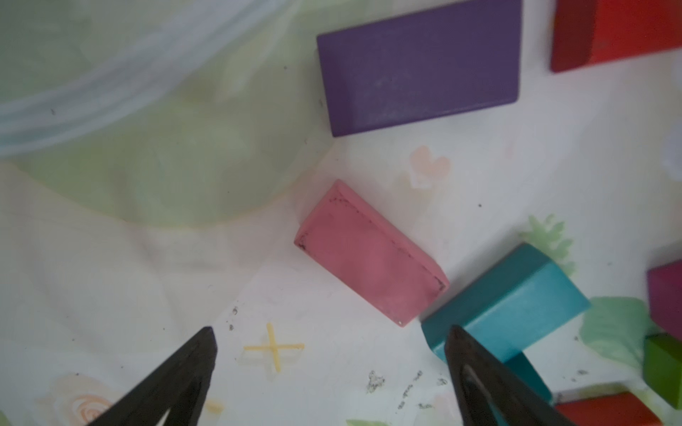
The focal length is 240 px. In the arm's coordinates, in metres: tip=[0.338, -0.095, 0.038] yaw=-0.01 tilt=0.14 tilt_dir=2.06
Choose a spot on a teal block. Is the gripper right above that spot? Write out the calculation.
Teal block: pixel (524, 298)
Going straight down, the gripper lands at: (337, 294)
Error right in the image ≈ 0.078 m
Error up in the image ≈ 0.013 m
Image right, in the arm's axes = (cos(yaw), sin(yaw)) = (cos(-0.01), sin(-0.01)) = (1.000, -0.010)
Image up, in the arm's axes = (-sin(yaw), cos(yaw)) = (0.010, 1.000)
Move = error right × image right + error up × image up = 0.078 × (1.000, -0.010) + 0.013 × (0.010, 1.000) = (0.078, 0.012) m
Goal = tip + move = (0.338, -0.095) + (0.078, 0.012) = (0.416, -0.083) m
Length of the move = √(0.078² + 0.012²) = 0.079 m
Lined up (within 0.02 m)? 0.079 ≥ 0.02, so no
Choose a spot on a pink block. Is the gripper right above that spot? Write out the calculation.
Pink block: pixel (346, 235)
Going straight down, the gripper lands at: (337, 294)
Error right in the image ≈ 0.005 m
Error up in the image ≈ 0.038 m
Image right, in the arm's axes = (cos(yaw), sin(yaw)) = (cos(-0.01), sin(-0.01)) = (1.000, -0.010)
Image up, in the arm's axes = (-sin(yaw), cos(yaw)) = (0.010, 1.000)
Move = error right × image right + error up × image up = 0.005 × (1.000, -0.010) + 0.038 × (0.010, 1.000) = (0.005, 0.038) m
Goal = tip + move = (0.338, -0.095) + (0.005, 0.038) = (0.343, -0.057) m
Length of the move = √(0.005² + 0.038²) = 0.038 m
Lined up (within 0.02 m)? 0.038 ≥ 0.02, so no
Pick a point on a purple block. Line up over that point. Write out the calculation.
Purple block: pixel (429, 64)
Going straight down, the gripper lands at: (337, 294)
Error right in the image ≈ 0.030 m
Error up in the image ≈ 0.093 m
Image right, in the arm's axes = (cos(yaw), sin(yaw)) = (cos(-0.01), sin(-0.01)) = (1.000, -0.010)
Image up, in the arm's axes = (-sin(yaw), cos(yaw)) = (0.010, 1.000)
Move = error right × image right + error up × image up = 0.030 × (1.000, -0.010) + 0.093 × (0.010, 1.000) = (0.031, 0.093) m
Goal = tip + move = (0.338, -0.095) + (0.031, 0.093) = (0.369, -0.002) m
Length of the move = √(0.031² + 0.093²) = 0.098 m
Already lined up (within 0.02 m)? 0.098 ≥ 0.02, so no
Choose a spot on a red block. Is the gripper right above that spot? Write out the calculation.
Red block: pixel (602, 30)
Going straight down, the gripper lands at: (337, 294)
Error right in the image ≈ 0.077 m
Error up in the image ≈ 0.101 m
Image right, in the arm's axes = (cos(yaw), sin(yaw)) = (cos(-0.01), sin(-0.01)) = (1.000, -0.010)
Image up, in the arm's axes = (-sin(yaw), cos(yaw)) = (0.010, 1.000)
Move = error right × image right + error up × image up = 0.077 × (1.000, -0.010) + 0.101 × (0.010, 1.000) = (0.078, 0.100) m
Goal = tip + move = (0.338, -0.095) + (0.078, 0.100) = (0.416, 0.005) m
Length of the move = √(0.078² + 0.100²) = 0.127 m
Lined up (within 0.02 m)? 0.127 ≥ 0.02, so no
